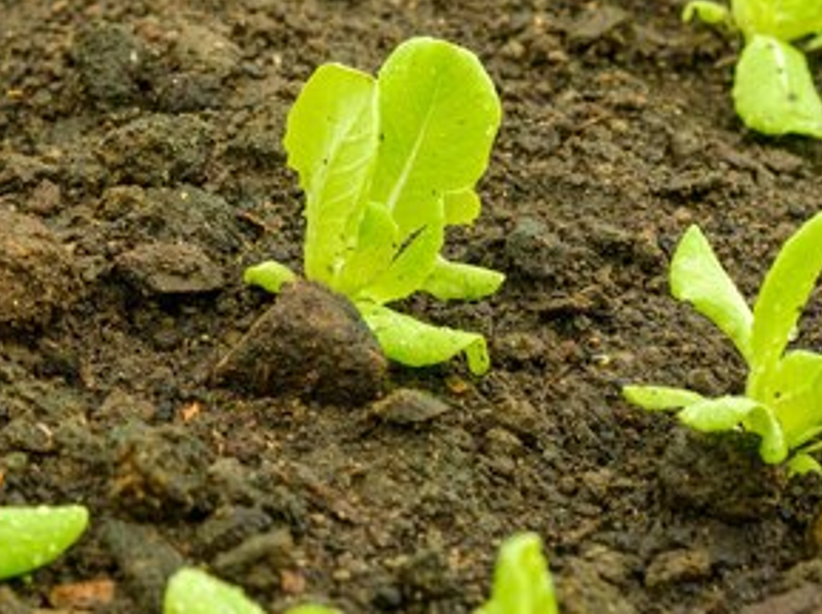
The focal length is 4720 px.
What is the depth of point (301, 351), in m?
1.149
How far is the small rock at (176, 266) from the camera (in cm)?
118.0
